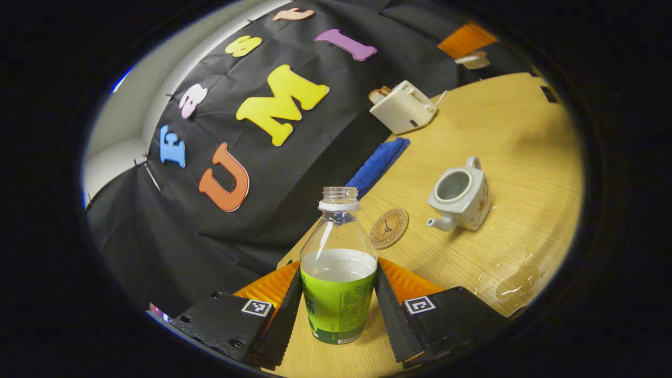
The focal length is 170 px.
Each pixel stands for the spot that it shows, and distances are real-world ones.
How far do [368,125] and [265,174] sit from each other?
460 mm

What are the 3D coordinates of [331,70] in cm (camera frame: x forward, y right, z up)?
(50.0, -1.5, 55.2)

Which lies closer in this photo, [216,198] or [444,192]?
[444,192]

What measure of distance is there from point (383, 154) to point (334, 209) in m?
0.419

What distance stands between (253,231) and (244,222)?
64mm

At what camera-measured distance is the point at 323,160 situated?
614mm

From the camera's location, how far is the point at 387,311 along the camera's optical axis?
0.071 metres

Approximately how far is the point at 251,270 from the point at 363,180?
29.37 inches

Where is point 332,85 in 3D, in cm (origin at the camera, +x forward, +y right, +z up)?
(52.4, -1.2, 46.7)

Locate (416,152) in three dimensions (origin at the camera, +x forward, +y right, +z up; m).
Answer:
(0.378, 0.205, 0.116)

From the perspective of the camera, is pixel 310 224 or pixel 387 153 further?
pixel 310 224

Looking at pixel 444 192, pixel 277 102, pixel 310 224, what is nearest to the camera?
pixel 444 192

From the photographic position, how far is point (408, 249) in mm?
202

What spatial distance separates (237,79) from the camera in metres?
0.492

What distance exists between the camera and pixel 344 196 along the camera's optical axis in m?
0.108

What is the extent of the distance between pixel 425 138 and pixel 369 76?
0.414 m

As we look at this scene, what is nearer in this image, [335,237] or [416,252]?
[335,237]

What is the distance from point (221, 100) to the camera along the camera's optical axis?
20.64 inches

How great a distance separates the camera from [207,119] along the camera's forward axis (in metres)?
0.558

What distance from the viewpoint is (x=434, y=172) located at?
0.268 meters

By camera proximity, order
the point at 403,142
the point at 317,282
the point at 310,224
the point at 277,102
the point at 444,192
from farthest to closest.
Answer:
the point at 310,224 → the point at 277,102 → the point at 403,142 → the point at 444,192 → the point at 317,282

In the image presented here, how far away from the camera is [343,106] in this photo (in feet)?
1.813

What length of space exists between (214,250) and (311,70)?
1048mm
